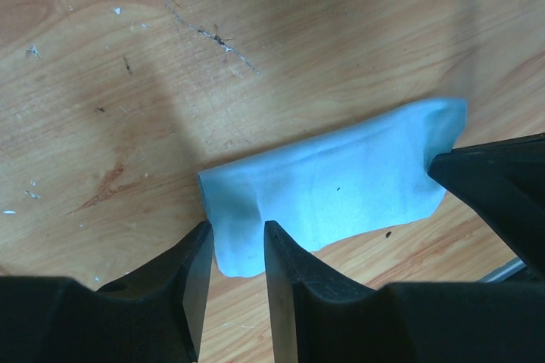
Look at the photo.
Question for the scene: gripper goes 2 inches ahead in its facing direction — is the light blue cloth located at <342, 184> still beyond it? No
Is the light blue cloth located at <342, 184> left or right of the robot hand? Right
